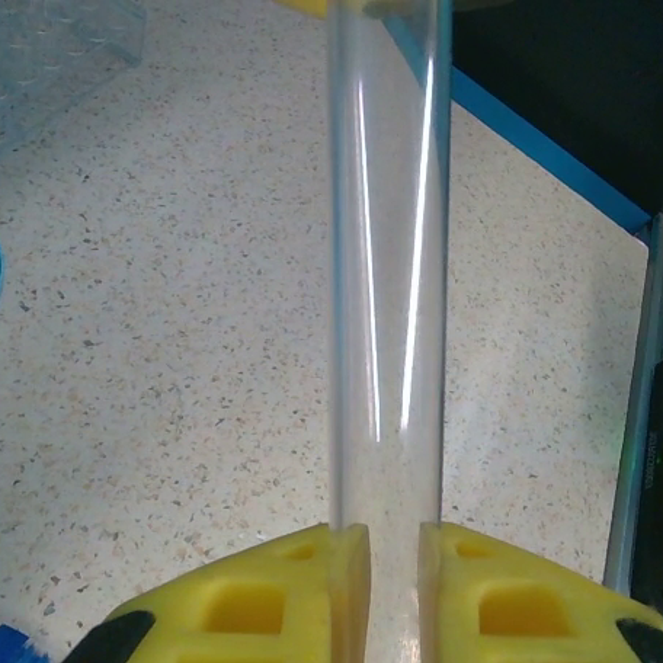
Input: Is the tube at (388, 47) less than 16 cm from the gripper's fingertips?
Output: Yes
